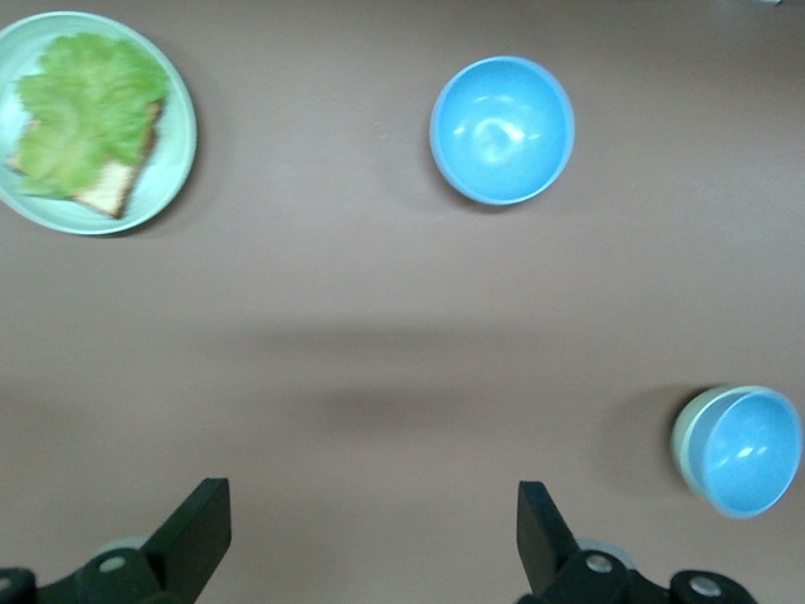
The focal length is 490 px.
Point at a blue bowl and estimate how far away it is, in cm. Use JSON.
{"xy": [501, 120], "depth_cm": 49.7}
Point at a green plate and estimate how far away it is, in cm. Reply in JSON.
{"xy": [27, 38], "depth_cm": 44.5}
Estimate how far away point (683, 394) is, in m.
0.564
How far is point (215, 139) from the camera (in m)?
0.484
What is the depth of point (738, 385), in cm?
56.8
